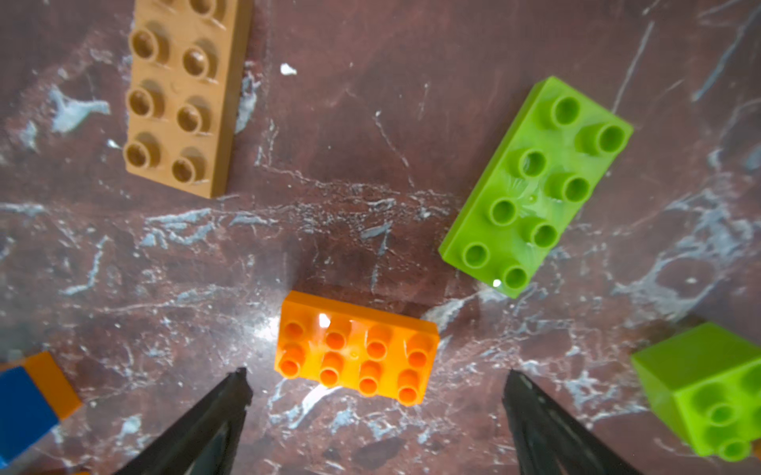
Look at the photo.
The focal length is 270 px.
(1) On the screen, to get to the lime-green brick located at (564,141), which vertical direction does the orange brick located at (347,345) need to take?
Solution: Up.
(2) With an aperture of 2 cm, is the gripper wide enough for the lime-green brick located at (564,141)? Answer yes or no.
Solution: No.
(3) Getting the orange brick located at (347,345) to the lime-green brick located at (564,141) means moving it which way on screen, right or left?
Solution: Right.
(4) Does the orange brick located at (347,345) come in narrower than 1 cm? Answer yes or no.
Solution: No.
